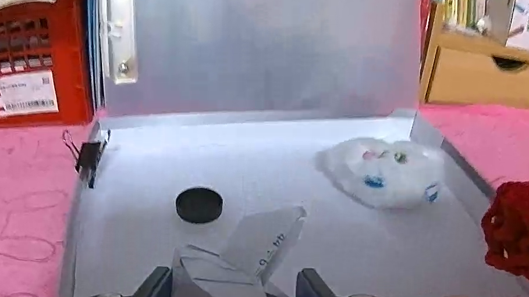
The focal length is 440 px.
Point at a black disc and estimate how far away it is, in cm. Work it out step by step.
Pixel: (199, 203)
Endpoints: (176, 205), (222, 205)
Size in pixels = 222 - 176 = 46 px
Physical size ≈ 3.3 cm
Distance from the camera = focal length * physical size / size in pixels = 440 * 3.3 / 46 = 31.6 cm
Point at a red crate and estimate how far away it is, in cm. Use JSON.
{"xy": [31, 38], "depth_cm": 36.1}
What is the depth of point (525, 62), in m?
0.46
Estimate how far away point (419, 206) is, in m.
0.32
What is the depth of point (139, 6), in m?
0.35
